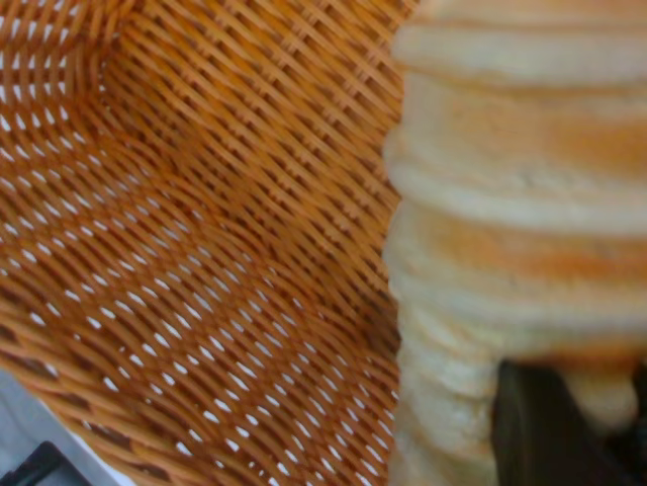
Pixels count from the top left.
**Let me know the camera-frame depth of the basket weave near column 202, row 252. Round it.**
Approx. 21 cm.

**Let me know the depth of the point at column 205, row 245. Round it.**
Approx. 21 cm.

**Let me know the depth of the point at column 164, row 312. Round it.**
Approx. 19 cm.

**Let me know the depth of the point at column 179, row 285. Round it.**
Approx. 20 cm.

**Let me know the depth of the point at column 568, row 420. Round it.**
Approx. 10 cm.

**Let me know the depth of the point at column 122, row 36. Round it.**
Approx. 22 cm.

